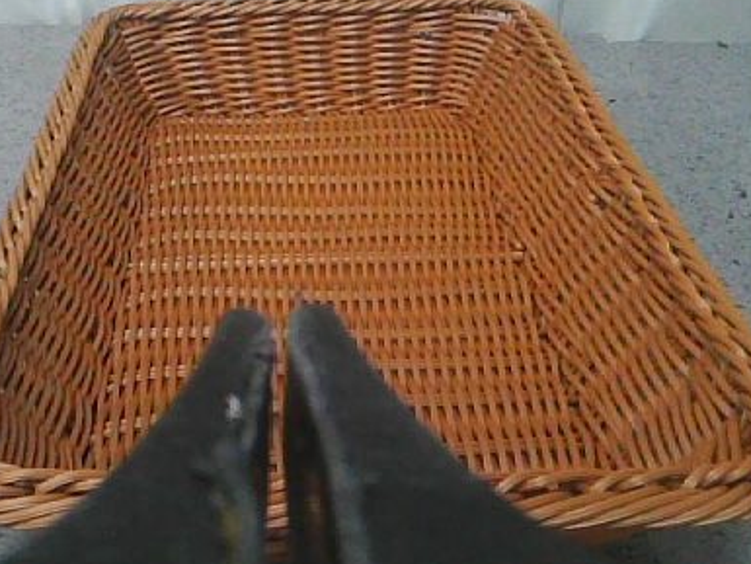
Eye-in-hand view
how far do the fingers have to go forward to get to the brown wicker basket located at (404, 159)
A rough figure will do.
36 centimeters
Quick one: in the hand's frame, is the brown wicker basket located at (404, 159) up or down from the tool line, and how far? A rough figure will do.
10 centimeters down
